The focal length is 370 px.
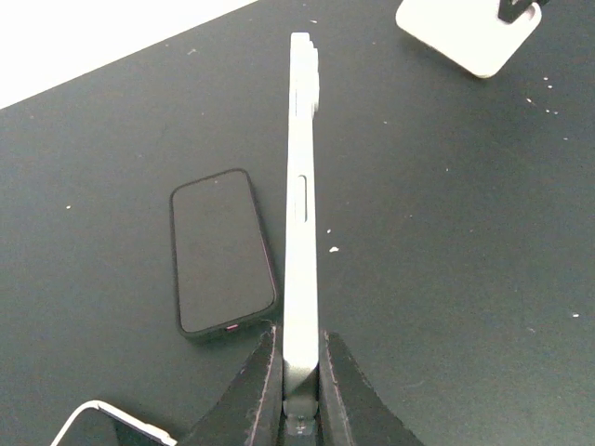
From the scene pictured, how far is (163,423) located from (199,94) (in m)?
0.36

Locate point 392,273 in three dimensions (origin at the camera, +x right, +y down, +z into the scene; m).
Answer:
(0.067, 0.034, 0.260)

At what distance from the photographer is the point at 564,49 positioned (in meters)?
0.38

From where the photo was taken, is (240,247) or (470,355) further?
(240,247)

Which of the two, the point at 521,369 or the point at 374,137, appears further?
the point at 374,137

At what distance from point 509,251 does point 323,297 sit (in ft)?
0.44

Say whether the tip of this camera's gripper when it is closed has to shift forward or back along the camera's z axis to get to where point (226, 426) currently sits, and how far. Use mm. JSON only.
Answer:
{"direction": "back", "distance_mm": 39}

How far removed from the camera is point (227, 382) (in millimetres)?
232

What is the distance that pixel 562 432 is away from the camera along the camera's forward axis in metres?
0.19

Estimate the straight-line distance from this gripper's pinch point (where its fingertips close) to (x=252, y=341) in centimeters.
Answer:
16.0

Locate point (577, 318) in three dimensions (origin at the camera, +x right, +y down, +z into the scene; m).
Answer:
(0.172, 0.057, 0.222)

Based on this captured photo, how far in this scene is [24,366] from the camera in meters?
0.26

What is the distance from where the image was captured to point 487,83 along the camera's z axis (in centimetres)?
37.1

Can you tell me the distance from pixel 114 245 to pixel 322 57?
32.3 centimetres

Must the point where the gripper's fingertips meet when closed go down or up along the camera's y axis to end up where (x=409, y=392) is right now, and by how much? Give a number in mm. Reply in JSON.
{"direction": "down", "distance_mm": 65}

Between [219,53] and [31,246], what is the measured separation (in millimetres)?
335

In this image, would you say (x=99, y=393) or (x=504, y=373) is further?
(x=99, y=393)

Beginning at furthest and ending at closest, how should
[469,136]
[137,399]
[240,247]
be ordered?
[469,136] > [240,247] > [137,399]

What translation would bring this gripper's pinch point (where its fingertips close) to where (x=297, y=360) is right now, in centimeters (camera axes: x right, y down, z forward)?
(-0.1, -0.4, -1.7)

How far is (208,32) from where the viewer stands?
0.55 meters

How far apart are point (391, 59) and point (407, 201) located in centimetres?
21.5

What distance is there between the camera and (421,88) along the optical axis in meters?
0.38

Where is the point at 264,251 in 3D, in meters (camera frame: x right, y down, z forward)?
(-0.026, 0.019, 0.277)

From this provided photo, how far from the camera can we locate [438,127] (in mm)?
343

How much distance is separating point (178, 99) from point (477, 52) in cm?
34.6

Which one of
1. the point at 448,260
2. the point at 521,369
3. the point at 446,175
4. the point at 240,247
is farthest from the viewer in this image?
the point at 446,175

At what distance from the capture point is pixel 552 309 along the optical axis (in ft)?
0.75
